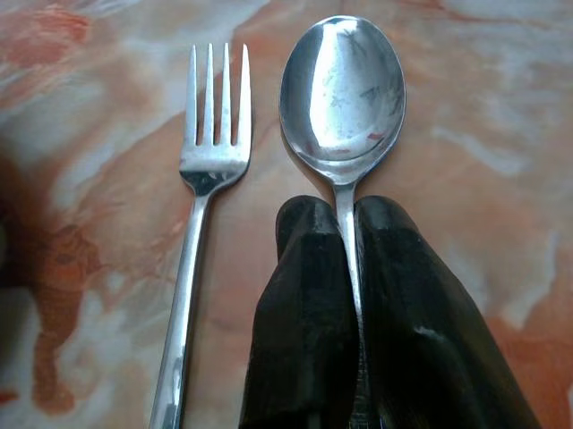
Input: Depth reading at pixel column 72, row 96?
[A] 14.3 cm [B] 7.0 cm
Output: [A] 14.3 cm
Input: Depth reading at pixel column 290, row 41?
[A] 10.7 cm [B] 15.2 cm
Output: [B] 15.2 cm
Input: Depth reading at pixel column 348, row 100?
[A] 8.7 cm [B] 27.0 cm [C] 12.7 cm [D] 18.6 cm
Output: [C] 12.7 cm
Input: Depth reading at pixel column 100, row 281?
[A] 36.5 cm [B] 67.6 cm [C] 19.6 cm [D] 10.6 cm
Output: [D] 10.6 cm
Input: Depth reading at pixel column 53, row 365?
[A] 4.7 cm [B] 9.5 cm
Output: [B] 9.5 cm
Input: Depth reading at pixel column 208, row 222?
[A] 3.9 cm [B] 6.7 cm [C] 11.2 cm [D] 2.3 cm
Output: [C] 11.2 cm
